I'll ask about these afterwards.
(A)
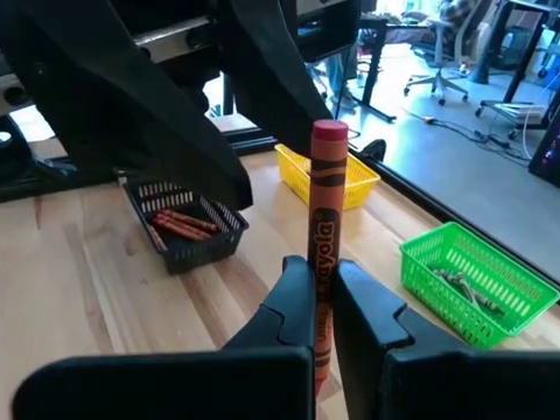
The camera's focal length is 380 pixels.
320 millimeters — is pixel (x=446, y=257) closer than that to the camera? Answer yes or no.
No
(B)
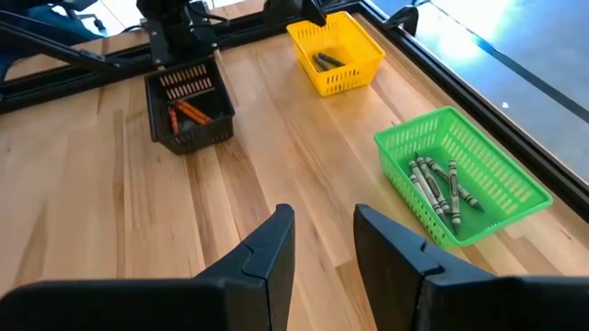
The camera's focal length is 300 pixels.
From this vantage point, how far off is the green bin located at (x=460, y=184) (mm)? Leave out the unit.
361
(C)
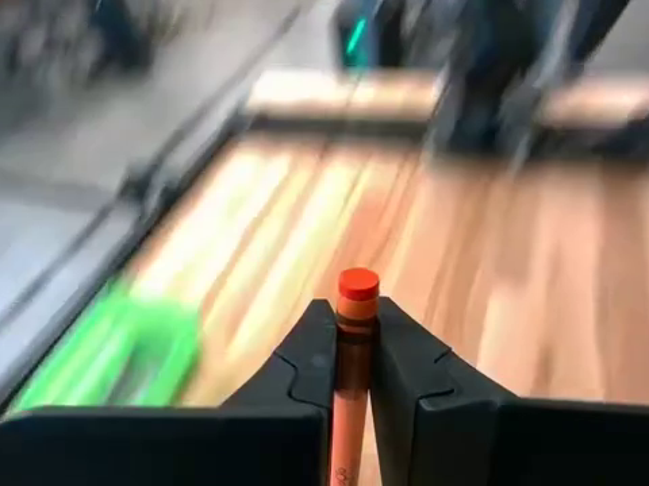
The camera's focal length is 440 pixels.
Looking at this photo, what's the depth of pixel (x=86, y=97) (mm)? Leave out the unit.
3184
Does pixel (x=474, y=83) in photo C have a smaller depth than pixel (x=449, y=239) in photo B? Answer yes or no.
No
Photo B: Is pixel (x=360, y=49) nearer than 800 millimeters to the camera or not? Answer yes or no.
Yes
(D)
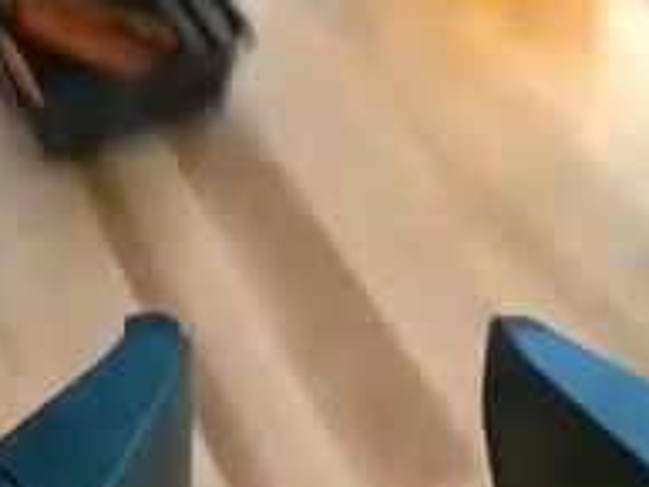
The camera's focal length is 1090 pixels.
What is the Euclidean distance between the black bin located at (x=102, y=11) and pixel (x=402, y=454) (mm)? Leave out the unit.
280
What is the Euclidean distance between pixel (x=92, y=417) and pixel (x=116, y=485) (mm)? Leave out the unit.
12
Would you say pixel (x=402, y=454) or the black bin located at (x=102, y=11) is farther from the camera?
black bin located at (x=102, y=11)
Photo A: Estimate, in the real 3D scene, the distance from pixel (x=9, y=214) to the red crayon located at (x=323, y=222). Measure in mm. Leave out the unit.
571
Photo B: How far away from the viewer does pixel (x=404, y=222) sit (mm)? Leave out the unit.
344
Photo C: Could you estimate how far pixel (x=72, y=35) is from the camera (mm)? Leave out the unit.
3466
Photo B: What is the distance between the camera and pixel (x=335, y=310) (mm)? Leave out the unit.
295
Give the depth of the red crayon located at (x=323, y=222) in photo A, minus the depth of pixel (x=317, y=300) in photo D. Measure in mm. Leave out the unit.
-357
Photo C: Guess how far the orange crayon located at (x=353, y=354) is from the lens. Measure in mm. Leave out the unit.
90
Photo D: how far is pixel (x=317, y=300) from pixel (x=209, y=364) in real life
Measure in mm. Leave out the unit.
53
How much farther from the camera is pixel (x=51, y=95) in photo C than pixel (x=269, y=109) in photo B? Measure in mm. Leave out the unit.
2867
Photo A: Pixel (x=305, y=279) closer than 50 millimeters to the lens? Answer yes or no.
No
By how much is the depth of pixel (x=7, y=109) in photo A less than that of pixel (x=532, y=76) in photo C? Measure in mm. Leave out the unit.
364
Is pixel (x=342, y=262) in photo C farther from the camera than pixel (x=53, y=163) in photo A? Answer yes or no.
No
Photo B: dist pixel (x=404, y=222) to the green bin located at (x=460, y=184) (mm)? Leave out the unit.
87
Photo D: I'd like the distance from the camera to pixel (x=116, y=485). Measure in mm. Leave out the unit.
70
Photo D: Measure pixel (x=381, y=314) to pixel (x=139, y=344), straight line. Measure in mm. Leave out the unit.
353
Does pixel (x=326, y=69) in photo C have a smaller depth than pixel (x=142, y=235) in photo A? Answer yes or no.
No
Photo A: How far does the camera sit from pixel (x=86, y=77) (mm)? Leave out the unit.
101
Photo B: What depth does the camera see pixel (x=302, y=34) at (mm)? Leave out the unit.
529
